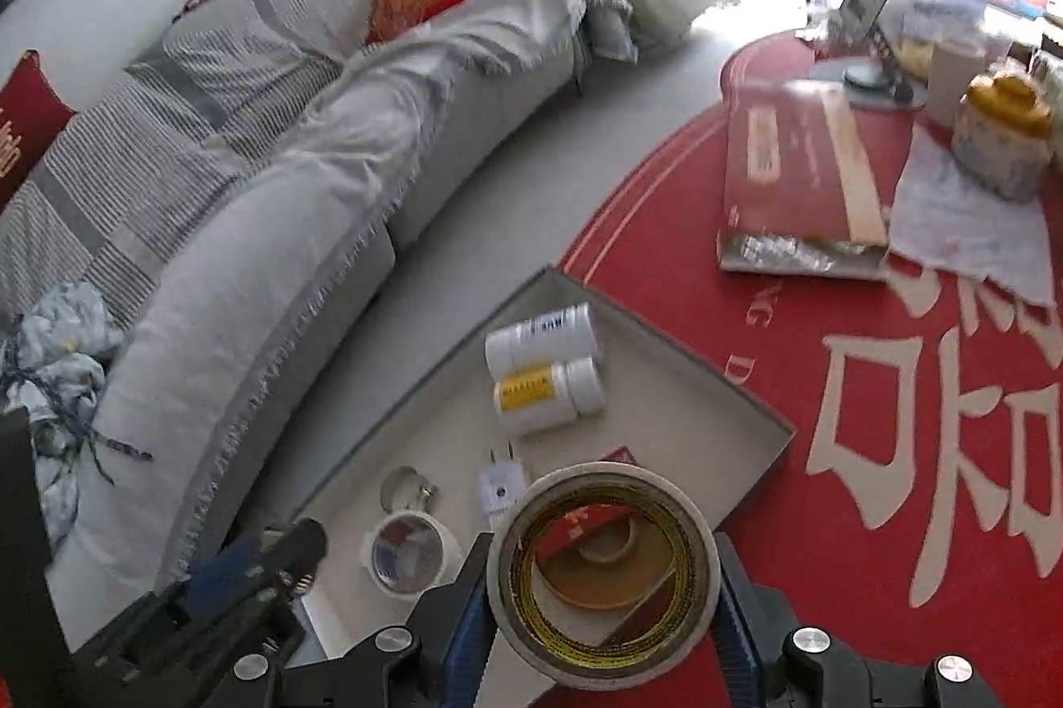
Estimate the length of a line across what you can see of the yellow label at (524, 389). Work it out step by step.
Real span ≈ 3.4 cm
Opposite edges: (497, 397), (553, 381)
Span in the image = sqrt((553 - 497)^2 + (397 - 381)^2) = 58 px
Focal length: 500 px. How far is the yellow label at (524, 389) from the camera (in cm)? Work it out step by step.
Depth = focal length * real span / span in the image = 500 * 3.4 / 58 = 29.3 cm
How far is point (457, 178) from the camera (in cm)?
99.1
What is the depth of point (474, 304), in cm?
102.0
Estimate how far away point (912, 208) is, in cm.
31.8
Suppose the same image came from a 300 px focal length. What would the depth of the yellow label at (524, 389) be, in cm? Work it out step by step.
Depth = focal length * real span / span in the image = 300 * 3.4 / 58 = 17.6 cm
